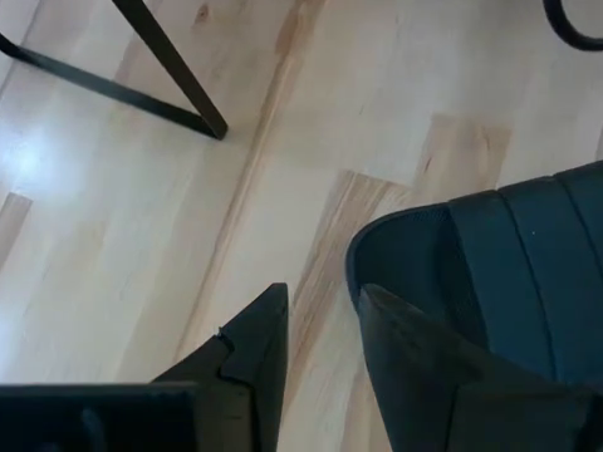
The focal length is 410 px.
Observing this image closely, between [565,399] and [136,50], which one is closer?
[565,399]

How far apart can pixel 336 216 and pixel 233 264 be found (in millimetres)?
67

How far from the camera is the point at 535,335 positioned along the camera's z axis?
15.3 cm

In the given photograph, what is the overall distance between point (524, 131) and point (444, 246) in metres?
0.090

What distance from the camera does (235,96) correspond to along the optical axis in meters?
0.262

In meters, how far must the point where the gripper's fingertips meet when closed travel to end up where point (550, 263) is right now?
0.102

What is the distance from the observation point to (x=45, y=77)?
0.290 metres

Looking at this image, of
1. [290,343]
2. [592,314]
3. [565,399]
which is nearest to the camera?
[565,399]

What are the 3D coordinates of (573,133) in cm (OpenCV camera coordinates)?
(14.9, -5.1, 22.6)

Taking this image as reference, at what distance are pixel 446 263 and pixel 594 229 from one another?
6.0 cm

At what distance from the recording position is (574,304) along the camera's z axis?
0.501 ft

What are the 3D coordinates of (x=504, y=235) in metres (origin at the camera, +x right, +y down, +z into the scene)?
(0.082, 0.004, 0.166)

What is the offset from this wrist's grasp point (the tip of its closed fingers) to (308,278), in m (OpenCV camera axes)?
(-0.003, 0.010, 0.122)

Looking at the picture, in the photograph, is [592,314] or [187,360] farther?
[592,314]

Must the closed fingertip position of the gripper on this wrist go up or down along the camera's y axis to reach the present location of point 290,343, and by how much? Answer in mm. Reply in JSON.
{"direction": "down", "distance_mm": 45}

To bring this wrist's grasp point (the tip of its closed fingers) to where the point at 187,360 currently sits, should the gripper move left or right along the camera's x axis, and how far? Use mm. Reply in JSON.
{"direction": "left", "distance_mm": 25}

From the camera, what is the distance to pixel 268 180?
247 millimetres

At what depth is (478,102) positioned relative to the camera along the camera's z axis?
0.780 ft

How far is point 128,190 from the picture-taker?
261mm

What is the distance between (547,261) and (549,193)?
27 mm

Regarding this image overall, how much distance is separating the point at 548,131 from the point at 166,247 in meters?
0.231

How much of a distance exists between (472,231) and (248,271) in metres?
0.125

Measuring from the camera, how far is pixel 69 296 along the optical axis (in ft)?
0.827

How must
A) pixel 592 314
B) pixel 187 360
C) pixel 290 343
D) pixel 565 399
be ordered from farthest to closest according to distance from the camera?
pixel 290 343
pixel 592 314
pixel 187 360
pixel 565 399

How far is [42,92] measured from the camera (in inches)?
11.31

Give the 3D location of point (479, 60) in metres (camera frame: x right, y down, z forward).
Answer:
(0.104, -0.097, 0.243)

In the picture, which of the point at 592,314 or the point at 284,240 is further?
the point at 284,240
